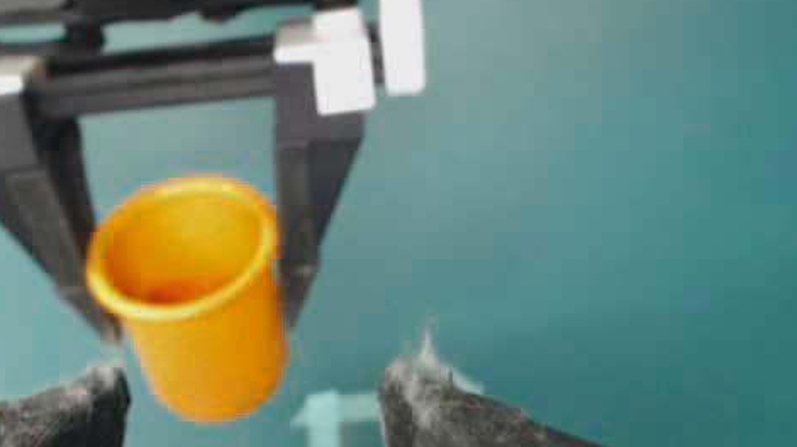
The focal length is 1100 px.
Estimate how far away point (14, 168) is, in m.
0.303
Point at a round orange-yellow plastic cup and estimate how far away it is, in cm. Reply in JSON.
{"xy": [180, 259], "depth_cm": 36.4}
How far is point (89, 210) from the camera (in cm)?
34.4
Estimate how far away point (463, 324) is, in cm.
46.5
